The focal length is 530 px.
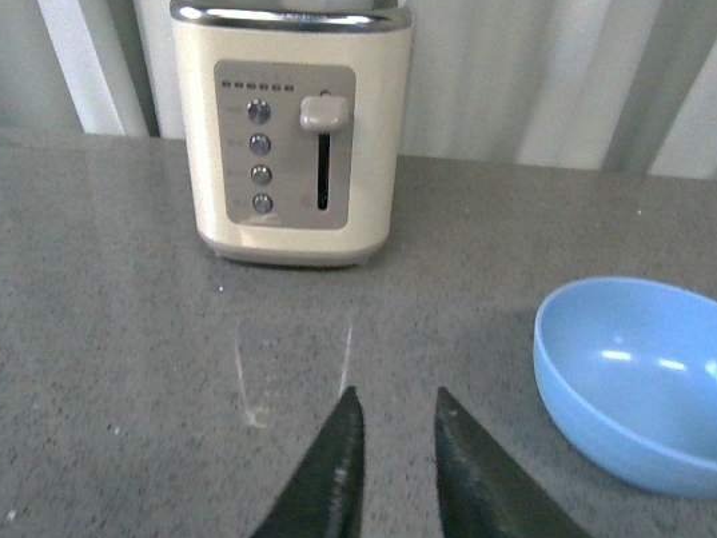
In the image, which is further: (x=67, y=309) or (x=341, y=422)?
(x=67, y=309)

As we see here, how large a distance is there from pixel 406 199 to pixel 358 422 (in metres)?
0.462

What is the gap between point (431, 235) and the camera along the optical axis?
47.2 cm

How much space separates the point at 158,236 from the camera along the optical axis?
44.3 cm

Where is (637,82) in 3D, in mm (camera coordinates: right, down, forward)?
(296, -198, 580)

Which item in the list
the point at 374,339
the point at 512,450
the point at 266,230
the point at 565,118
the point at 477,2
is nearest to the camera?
the point at 512,450

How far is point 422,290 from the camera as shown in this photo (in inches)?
15.69

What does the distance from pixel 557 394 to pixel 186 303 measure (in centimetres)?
24.7

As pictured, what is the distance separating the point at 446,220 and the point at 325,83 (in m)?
0.215

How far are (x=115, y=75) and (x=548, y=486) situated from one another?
59.5 cm

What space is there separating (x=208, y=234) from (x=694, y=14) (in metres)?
0.521

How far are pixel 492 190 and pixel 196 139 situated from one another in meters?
0.328

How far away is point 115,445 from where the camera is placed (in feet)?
0.864

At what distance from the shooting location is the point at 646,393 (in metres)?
0.305

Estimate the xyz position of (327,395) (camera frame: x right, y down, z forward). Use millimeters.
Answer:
(-18, 73, 302)

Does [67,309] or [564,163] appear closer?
[67,309]

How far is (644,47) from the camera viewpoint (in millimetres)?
548

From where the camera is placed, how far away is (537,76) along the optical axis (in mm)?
574

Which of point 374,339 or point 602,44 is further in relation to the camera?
point 602,44

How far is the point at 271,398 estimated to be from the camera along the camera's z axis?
297 millimetres

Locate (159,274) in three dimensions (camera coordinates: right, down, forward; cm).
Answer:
(-15.0, 0.4, 39.7)

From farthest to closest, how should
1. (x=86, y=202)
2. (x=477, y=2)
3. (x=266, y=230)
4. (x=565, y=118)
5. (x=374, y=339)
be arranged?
(x=565, y=118) → (x=477, y=2) → (x=86, y=202) → (x=266, y=230) → (x=374, y=339)

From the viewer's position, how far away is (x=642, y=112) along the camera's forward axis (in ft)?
1.988
